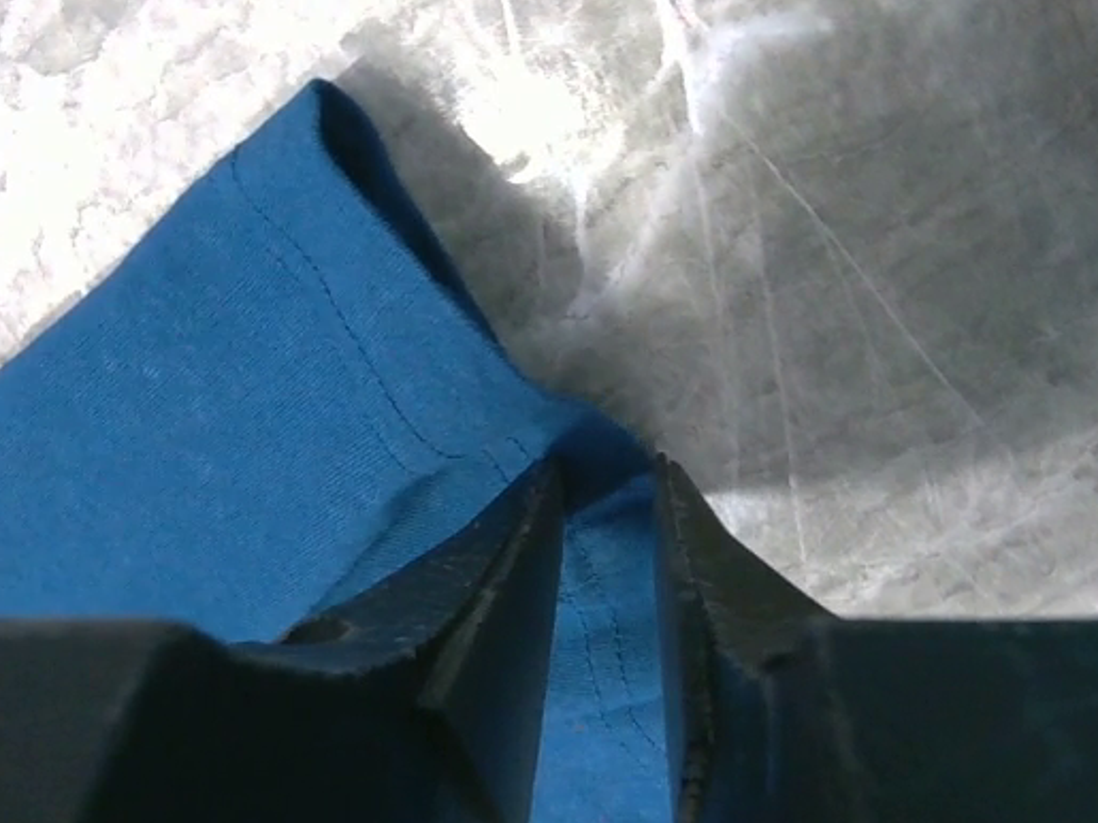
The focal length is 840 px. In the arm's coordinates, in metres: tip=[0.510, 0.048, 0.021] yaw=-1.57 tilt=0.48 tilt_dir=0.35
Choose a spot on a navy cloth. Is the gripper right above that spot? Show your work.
Navy cloth: at (280, 406)
Where the gripper would land: (612, 468)
Gap right in the image ~ -0.063 m
Gap up in the image ~ 0.009 m
Image right, in the arm's axes = (cos(yaw), sin(yaw)) = (cos(-1.57), sin(-1.57)) = (0.001, -1.000)
Image up, in the arm's axes = (-sin(yaw), cos(yaw)) = (1.000, 0.001)
Move = gap right * image right + gap up * image up = -0.063 * (0.001, -1.000) + 0.009 * (1.000, 0.001) = (0.009, 0.063) m
New position = tip + move = (0.510, 0.048) + (0.009, 0.063) = (0.519, 0.111) m
Distance to move = sqrt(0.009**2 + 0.063**2) = 0.064 m
Lined up (within 0.02 m)? 0.064 >= 0.02, so no
